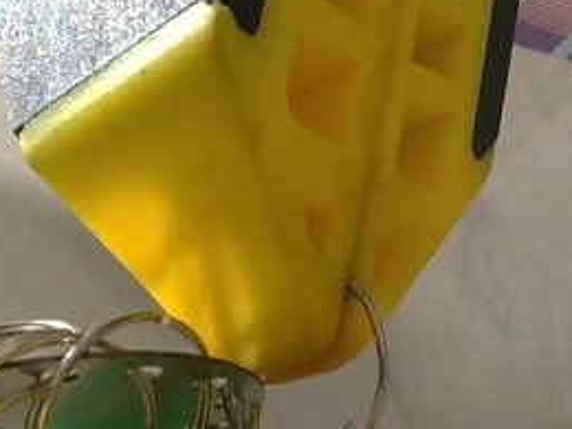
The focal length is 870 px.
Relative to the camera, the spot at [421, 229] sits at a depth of 10 cm.
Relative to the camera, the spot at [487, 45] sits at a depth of 11 cm.
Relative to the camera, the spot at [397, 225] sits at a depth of 10 cm.
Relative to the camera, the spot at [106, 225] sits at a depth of 9 cm.
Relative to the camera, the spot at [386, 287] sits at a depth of 10 cm.
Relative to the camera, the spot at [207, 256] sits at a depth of 9 cm.
